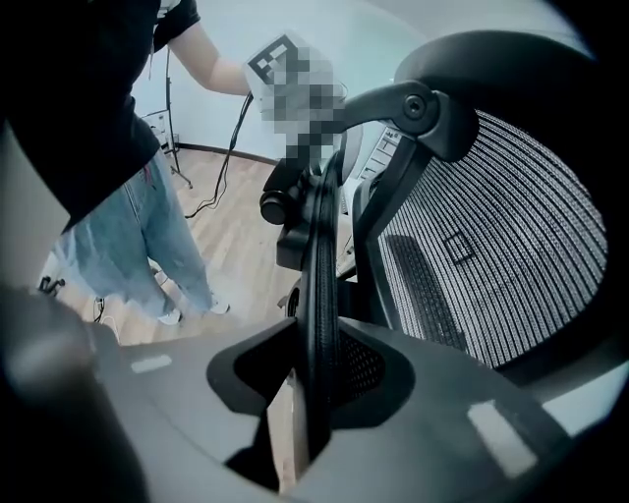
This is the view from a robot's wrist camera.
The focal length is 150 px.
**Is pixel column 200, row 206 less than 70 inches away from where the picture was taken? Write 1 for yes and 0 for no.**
1

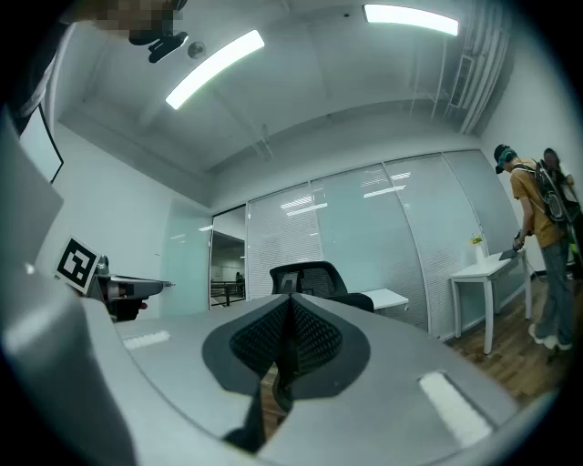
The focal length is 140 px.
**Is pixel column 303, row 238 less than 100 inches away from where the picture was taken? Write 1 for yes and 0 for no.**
1

